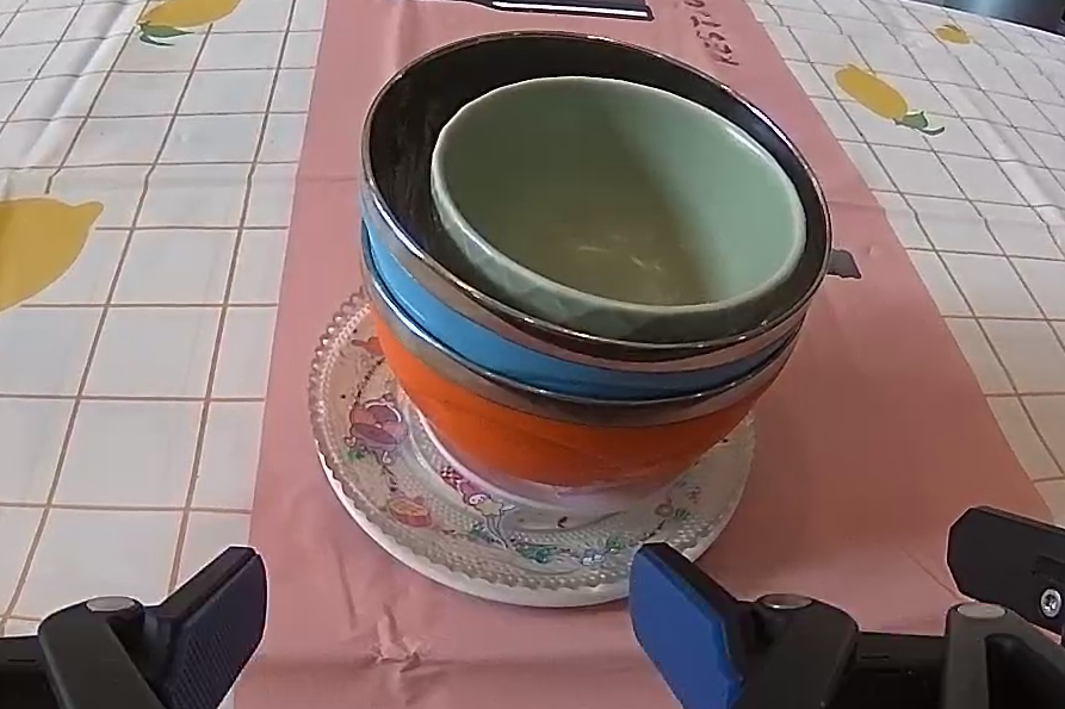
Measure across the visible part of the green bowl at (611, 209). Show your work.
Physical span ≈ 9.5 cm
Opposite edges: (431, 176), (805, 242)
Span in the image = √((805 − 431)² + (242 − 176)²) = 380 px
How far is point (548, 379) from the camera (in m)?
0.197
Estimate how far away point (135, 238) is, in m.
0.363
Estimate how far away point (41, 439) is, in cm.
28.8
